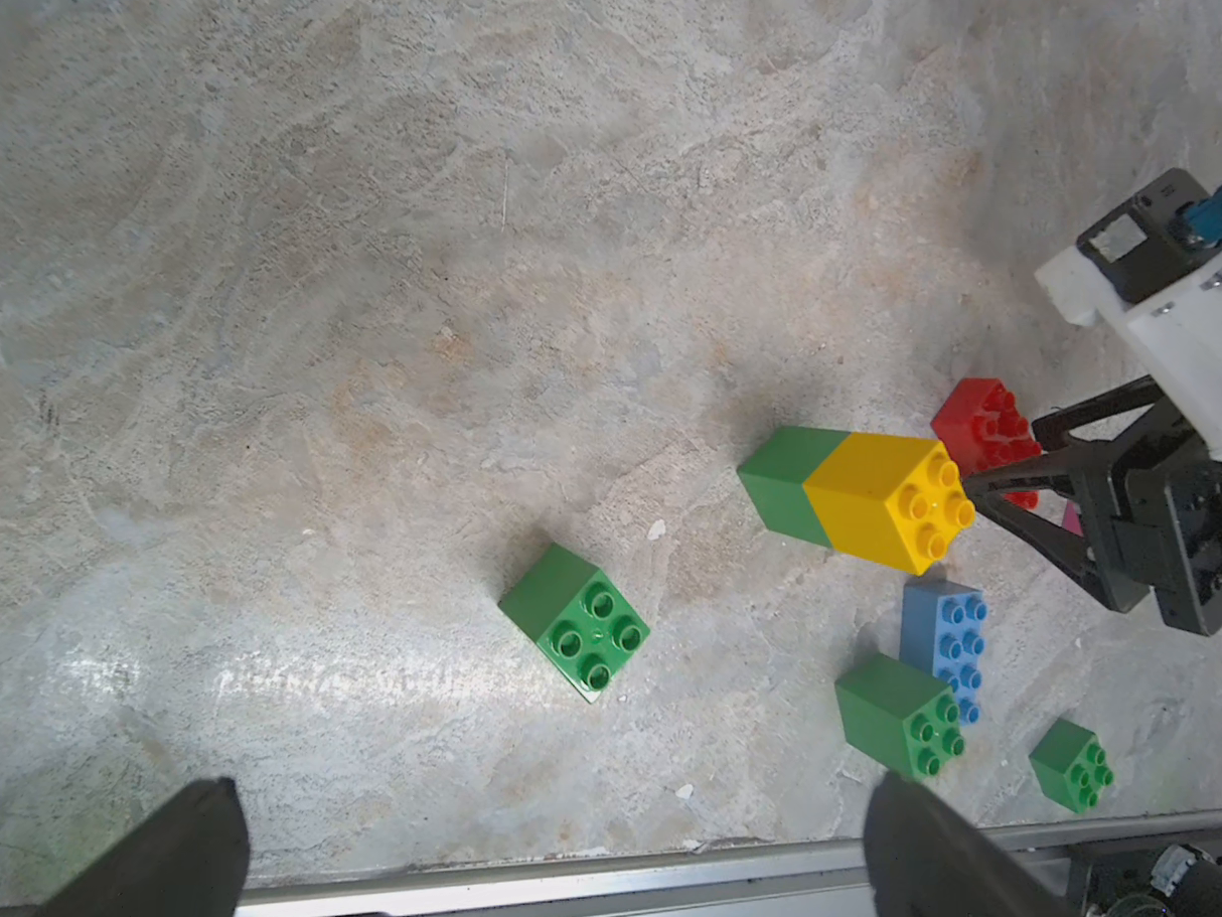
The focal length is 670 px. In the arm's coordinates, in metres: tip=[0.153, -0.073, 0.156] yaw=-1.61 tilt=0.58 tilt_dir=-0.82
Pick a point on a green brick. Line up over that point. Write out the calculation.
Green brick: at (574, 613)
Spot straight below the gripper: (376, 556)
Gap right in the image ≈ 0.056 m
Gap up in the image ≈ -0.015 m
Image right, in the arm's axes = (cos(yaw), sin(yaw)) = (cos(-1.61), sin(-1.61)) = (-0.039, -0.999)
Image up, in the arm's axes = (-sin(yaw), cos(yaw)) = (0.999, -0.039)
Move = gap right × image right + gap up × image up = 0.056 × (-0.039, -0.999) + (-0.015) × (0.999, -0.039) = (-0.017, -0.055) m
New position = tip + move = (0.153, -0.073) + (-0.017, -0.055) = (0.136, -0.128) m
Distance to move = √((-0.017)² + (-0.055)²) = 0.058 m
Lined up before the move (within 0.02 m)? 0.058 ≥ 0.02, so no
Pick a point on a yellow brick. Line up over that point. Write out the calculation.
Yellow brick: at (889, 500)
Spot straight below the gripper: (376, 556)
Gap right in the image ≈ 0.150 m
Gap up in the image ≈ 0.018 m
Image right, in the arm's axes = (cos(yaw), sin(yaw)) = (cos(-1.61), sin(-1.61)) = (-0.039, -0.999)
Image up, in the arm's axes = (-sin(yaw), cos(yaw)) = (0.999, -0.039)
Move = gap right × image right + gap up × image up = 0.150 × (-0.039, -0.999) + 0.018 × (0.999, -0.039) = (0.012, -0.151) m
New position = tip + move = (0.153, -0.073) + (0.012, -0.151) = (0.165, -0.224) m
Distance to move = √(0.012² + (-0.151)²) = 0.151 m
Lined up before the move (within 0.02 m)? 0.151 ≥ 0.02, so no
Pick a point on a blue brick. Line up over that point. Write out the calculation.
Blue brick: at (942, 609)
Spot straight below the gripper: (376, 556)
Gap right in the image ≈ 0.255 m
Gap up in the image ≈ -0.047 m
Image right, in the arm's axes = (cos(yaw), sin(yaw)) = (cos(-1.61), sin(-1.61)) = (-0.039, -0.999)
Image up, in the arm's axes = (-sin(yaw), cos(yaw)) = (0.999, -0.039)
Move = gap right × image right + gap up × image up = 0.255 × (-0.039, -0.999) + (-0.047) × (0.999, -0.039) = (-0.057, -0.253) m
New position = tip + move = (0.153, -0.073) + (-0.057, -0.253) = (0.096, -0.326) m
Distance to move = √((-0.057)² + (-0.253)²) = 0.259 m
Lined up before the move (within 0.02 m)? 0.259 ≥ 0.02, so no
